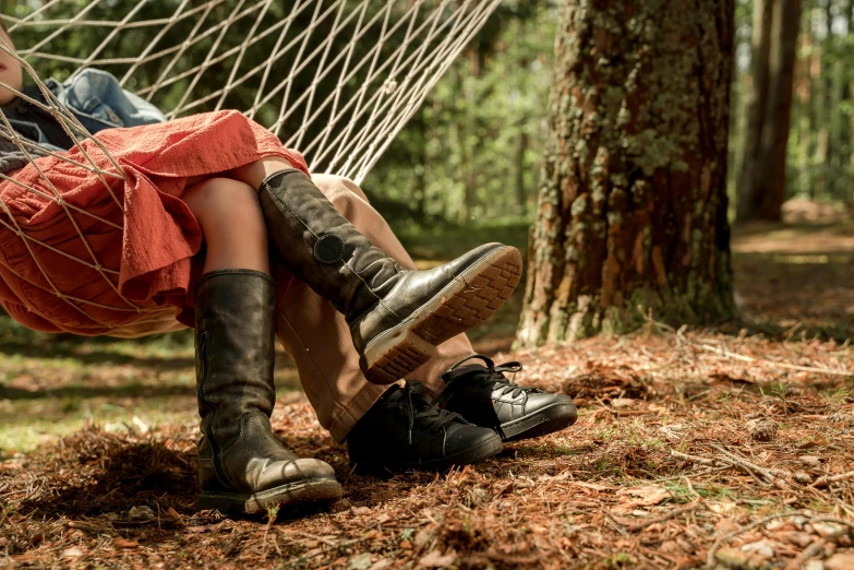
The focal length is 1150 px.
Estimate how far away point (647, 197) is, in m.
2.416
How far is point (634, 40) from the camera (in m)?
2.404
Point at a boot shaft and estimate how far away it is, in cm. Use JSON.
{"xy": [235, 351], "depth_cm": 163.2}
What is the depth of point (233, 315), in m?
1.644
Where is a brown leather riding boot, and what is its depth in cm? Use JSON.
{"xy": [379, 280], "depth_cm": 166.7}
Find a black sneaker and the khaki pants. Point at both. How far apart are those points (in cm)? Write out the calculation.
Black sneaker: at (416, 435), depth ≈ 171.9 cm
Khaki pants: at (333, 332), depth ≈ 181.0 cm
Difference in the image plane ≈ 19.8 cm
Depth difference = 181.0 - 171.9 = 9.1 cm
Straight-line distance = √(difference in the image plane² + depth difference²) = √(19.8² + 9.1²) = 21.8 cm
